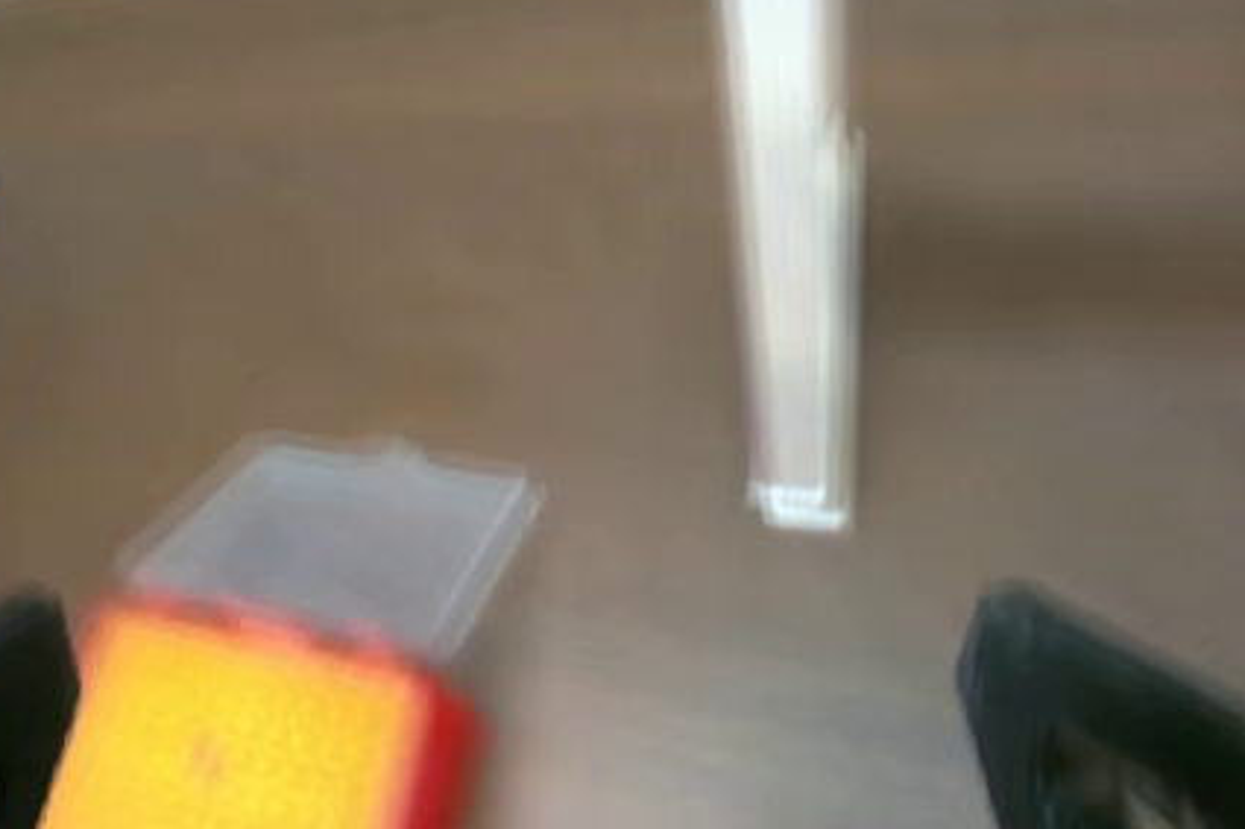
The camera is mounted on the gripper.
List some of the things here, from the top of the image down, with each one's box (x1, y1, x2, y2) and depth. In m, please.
- clear plastic container: [120, 434, 542, 665], 0.365 m
- red and yellow box: [41, 598, 477, 829], 0.290 m

